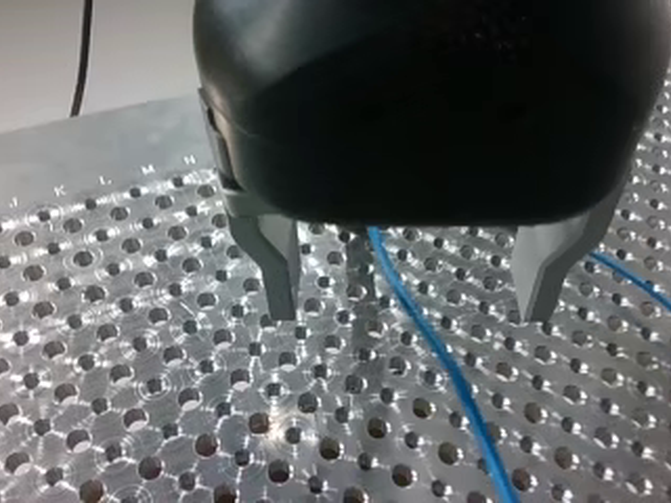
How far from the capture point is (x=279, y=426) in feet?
0.78

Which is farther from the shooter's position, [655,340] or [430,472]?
[655,340]

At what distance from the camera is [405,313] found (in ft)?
0.90

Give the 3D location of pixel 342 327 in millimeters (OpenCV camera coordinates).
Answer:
(3, 32, 267)

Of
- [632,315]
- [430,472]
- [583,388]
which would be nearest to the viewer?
[430,472]

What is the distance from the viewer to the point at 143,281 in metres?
0.28

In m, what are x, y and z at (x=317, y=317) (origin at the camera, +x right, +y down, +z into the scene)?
(-0.008, 0.028, 0.270)

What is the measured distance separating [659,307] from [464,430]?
0.382 ft

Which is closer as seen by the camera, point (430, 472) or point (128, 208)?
point (430, 472)

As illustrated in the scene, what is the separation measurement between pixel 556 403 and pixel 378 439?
0.07m

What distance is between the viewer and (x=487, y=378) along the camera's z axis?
10.13 inches

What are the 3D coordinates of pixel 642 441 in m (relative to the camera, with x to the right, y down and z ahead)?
(0.121, 0.075, 0.245)

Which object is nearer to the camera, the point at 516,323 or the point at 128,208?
the point at 516,323

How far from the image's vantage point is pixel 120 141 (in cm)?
32.6

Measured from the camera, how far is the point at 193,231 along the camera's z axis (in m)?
0.29

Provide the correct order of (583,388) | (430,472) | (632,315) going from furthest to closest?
(632,315) > (583,388) > (430,472)

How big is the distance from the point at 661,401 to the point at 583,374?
0.106 ft

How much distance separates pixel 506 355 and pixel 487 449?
4.3 cm

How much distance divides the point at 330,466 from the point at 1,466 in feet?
0.37

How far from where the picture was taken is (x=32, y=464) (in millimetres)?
225

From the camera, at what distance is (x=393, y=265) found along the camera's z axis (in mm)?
289

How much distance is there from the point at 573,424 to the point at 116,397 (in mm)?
177

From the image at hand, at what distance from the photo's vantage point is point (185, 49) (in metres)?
0.38
